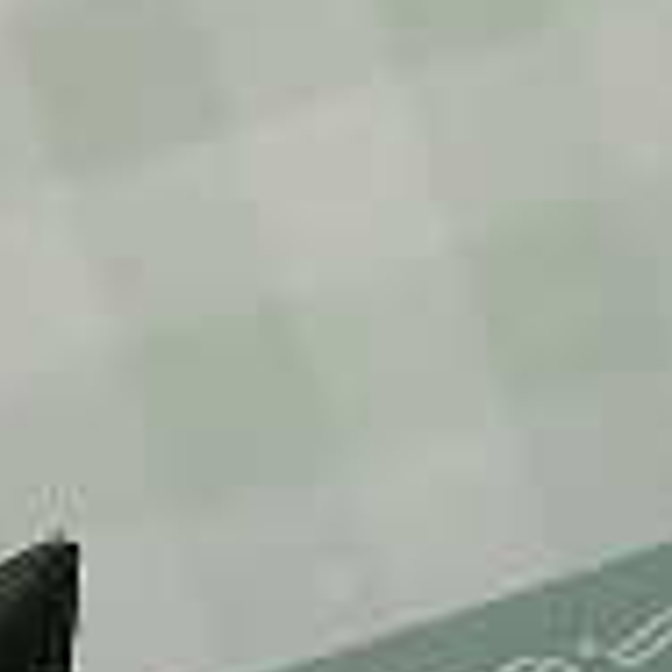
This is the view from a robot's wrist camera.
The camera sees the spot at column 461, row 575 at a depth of 37.6 cm.
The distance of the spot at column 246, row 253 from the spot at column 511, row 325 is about 6.0 cm.
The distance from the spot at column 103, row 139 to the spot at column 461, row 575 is 12.3 cm.
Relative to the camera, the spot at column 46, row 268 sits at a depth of 37.8 cm.
